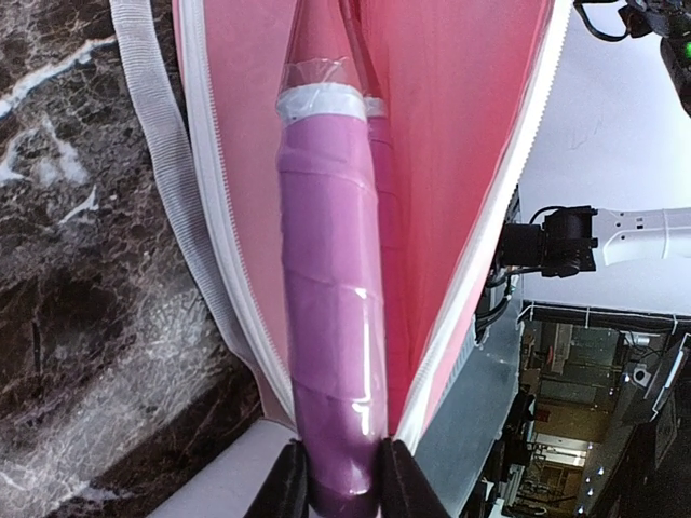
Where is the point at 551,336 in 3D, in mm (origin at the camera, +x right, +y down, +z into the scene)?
(2555, 903, 3845)

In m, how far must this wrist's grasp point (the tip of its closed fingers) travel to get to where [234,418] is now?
0.089

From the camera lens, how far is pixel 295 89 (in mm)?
83

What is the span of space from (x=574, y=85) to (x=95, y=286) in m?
0.713

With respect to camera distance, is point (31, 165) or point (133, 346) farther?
point (133, 346)

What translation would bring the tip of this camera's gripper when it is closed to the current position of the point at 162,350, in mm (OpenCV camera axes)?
(-71, -19, 40)

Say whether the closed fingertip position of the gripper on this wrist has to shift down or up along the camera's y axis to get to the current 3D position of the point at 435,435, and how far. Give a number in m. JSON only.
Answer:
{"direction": "down", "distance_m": 0.141}

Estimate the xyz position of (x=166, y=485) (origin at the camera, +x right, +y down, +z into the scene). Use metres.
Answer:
(-0.041, 0.054, 0.071)

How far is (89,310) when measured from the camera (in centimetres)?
10.8

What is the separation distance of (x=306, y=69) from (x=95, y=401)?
13.0 centimetres

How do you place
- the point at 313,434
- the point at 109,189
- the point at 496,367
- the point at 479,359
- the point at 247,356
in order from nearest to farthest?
the point at 313,434 < the point at 109,189 < the point at 247,356 < the point at 479,359 < the point at 496,367

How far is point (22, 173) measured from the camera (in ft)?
0.282

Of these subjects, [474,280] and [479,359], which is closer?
[474,280]

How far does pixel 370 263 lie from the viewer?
84 millimetres

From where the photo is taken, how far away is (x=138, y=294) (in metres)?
0.124

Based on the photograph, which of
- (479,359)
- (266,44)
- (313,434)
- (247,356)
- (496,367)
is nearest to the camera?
(313,434)

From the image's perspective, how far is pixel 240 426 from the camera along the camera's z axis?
16.6 cm

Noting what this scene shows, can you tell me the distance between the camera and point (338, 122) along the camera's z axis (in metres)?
0.082

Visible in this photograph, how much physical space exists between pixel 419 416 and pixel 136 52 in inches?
6.34

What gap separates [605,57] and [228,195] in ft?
2.195

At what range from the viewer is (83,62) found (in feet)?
0.315

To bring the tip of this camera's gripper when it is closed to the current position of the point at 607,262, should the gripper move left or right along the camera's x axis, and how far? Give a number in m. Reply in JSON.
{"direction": "right", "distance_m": 0.335}

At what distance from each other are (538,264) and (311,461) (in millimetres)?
467

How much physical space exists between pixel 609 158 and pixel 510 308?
337 mm

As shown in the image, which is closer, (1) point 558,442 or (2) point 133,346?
(2) point 133,346

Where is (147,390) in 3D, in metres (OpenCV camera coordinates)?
(-0.074, 0.051, 0.127)

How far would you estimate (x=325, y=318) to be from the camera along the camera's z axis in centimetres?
8.2
